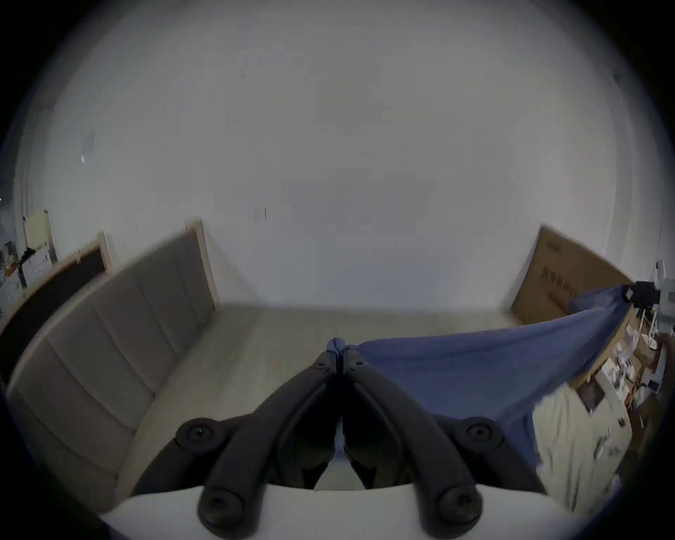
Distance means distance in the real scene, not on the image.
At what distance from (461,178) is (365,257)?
1.494ft

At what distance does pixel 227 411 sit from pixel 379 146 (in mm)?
862

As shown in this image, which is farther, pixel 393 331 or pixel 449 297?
pixel 449 297

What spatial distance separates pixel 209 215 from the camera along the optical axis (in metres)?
0.633

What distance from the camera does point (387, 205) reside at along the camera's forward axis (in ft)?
2.047

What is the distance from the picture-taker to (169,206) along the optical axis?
1.970ft

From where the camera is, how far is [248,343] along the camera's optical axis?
598mm

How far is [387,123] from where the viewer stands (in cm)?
50.2

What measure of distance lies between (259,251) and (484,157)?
2.988 feet

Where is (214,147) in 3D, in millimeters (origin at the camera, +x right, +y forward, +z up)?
(-426, 521, 430)

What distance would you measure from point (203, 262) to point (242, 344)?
370 millimetres

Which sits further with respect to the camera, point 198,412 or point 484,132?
point 484,132

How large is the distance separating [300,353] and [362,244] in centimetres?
42.0

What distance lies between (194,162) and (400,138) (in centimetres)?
72.0

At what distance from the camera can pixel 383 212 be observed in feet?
2.086

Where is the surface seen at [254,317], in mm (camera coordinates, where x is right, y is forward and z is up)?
(-324, 720, -180)

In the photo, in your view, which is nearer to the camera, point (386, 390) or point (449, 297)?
point (386, 390)

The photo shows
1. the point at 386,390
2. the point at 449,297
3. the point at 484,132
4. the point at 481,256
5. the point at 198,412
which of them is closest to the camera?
the point at 386,390

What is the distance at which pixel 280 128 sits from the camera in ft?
1.676

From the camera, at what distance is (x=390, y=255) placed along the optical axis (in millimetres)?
705

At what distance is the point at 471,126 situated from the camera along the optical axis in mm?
473

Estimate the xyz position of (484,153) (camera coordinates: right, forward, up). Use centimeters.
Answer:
(53.1, 51.2, 42.5)

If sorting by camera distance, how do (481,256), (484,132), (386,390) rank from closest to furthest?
(386,390) → (484,132) → (481,256)
